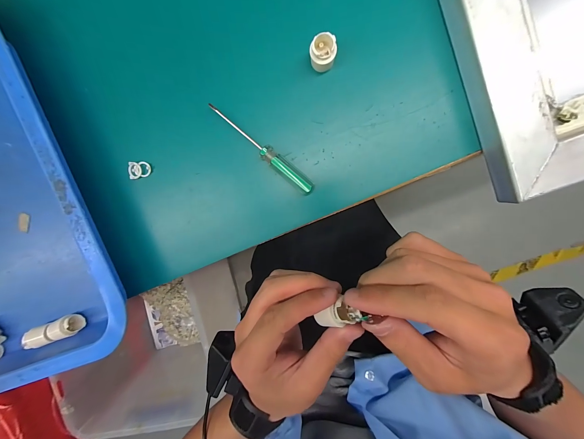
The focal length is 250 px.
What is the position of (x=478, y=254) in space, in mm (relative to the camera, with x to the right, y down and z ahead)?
(722, 135, 958)

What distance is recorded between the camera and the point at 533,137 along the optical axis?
0.189m

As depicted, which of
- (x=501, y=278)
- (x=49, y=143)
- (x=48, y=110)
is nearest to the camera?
(x=49, y=143)

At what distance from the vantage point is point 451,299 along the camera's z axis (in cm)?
12.8

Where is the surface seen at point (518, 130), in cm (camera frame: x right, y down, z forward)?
(17.4, -6.8, 18.9)

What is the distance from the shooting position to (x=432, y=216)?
100.6 centimetres

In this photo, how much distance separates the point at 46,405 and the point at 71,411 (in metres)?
0.065

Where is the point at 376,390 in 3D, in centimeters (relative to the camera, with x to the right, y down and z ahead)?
(10.0, 20.3, 29.4)

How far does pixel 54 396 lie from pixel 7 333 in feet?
2.187

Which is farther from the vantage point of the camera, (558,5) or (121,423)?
(121,423)

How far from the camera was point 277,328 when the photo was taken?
0.156 metres

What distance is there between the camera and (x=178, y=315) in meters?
0.931

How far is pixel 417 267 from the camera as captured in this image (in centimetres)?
13.8

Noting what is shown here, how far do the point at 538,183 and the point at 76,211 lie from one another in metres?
0.378

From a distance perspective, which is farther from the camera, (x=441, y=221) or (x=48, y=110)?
(x=441, y=221)

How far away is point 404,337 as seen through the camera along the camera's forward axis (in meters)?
0.144

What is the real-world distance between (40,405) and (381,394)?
948 millimetres

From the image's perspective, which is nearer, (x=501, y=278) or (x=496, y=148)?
(x=496, y=148)

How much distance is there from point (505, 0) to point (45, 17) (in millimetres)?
388

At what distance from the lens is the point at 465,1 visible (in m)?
0.181

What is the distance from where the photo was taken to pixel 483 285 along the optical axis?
140 mm

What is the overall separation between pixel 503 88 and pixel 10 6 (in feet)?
1.421

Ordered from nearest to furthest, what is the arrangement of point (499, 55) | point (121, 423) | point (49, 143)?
point (499, 55), point (49, 143), point (121, 423)
